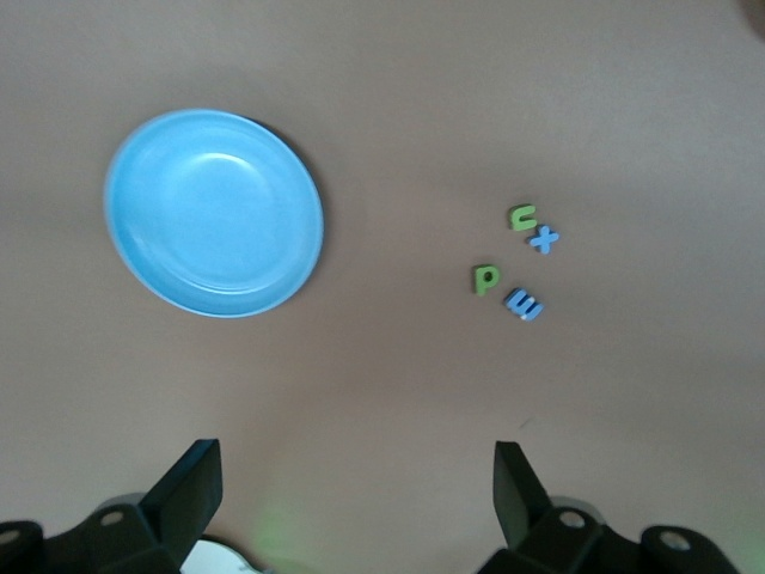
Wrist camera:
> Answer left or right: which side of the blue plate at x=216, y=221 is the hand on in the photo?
right
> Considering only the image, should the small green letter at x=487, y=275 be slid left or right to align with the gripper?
left
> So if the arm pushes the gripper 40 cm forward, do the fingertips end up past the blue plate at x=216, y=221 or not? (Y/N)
Y.
